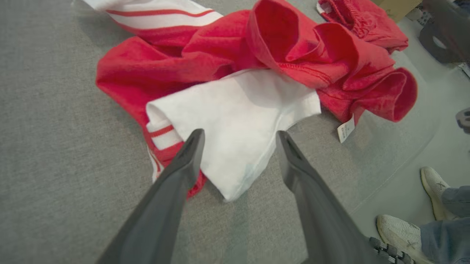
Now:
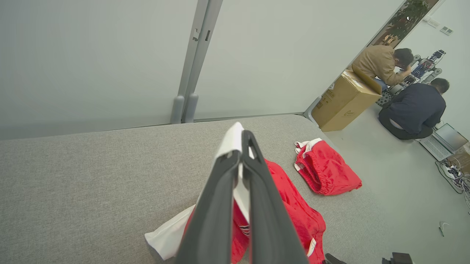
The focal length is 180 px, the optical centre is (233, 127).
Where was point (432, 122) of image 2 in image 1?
out of view
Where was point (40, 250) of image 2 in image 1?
out of view
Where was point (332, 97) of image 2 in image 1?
hidden
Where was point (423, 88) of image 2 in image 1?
out of view
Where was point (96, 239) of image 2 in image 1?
out of view
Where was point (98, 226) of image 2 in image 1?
out of view
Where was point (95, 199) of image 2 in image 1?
out of view
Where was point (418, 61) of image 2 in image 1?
out of view
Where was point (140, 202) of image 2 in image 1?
out of view
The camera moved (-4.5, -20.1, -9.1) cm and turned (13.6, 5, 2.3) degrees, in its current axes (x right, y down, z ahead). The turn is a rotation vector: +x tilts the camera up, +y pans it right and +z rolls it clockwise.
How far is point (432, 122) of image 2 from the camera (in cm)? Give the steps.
Same point in image 1: out of view, so can't triangulate
Depth by eye ≈ 174.5 cm
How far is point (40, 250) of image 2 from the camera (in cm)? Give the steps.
Same point in image 1: out of view, so can't triangulate
Depth by eye ≈ 18.1 cm
